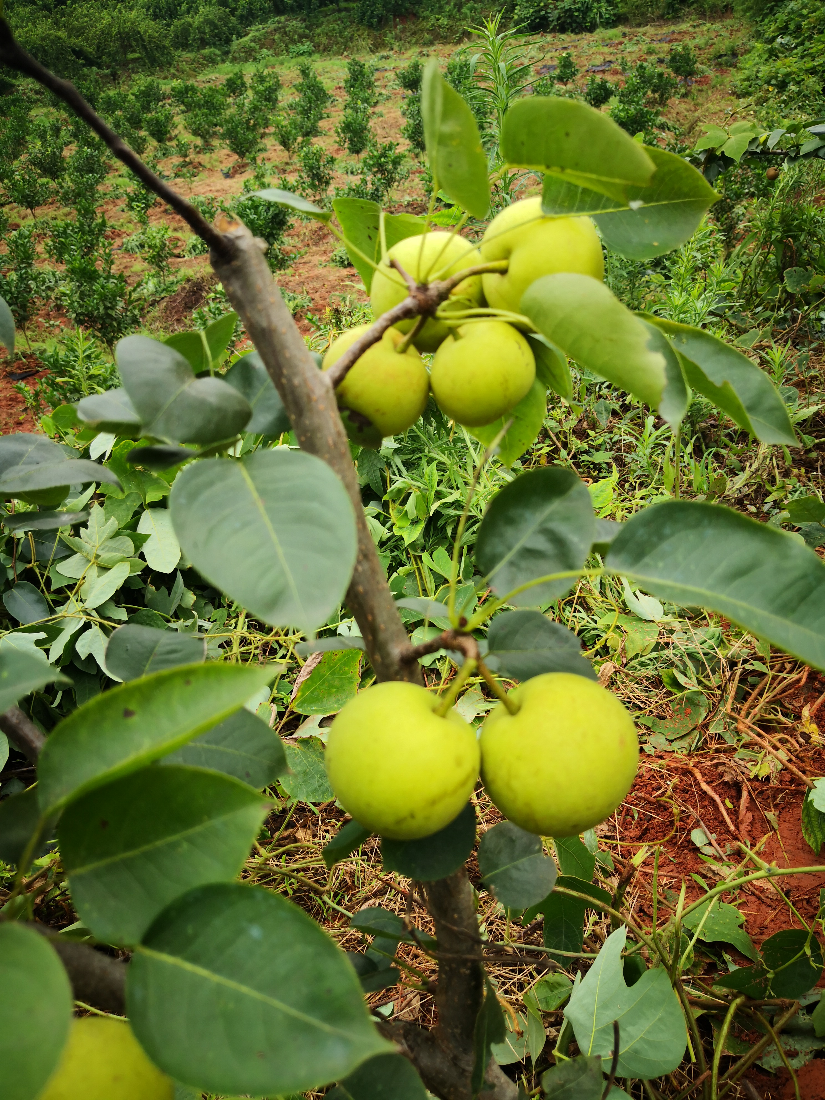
Give me the width of the yellow-green pear at 559,755, please. -> Around 3 inches across.
Tell me how wide the green pear at 400,761 is. -> Something like 3 inches.
Camera-to-pear cluster at 508,758 range? -> It's 15 inches away.
Going by actual dimensions, which is the bigger object here, the green leaf at 139,725 or the pear cluster at 508,758? -> In real life, the pear cluster.
Quick one: depth of the yellow-green pear at 559,755? -> 15 inches, roughly.
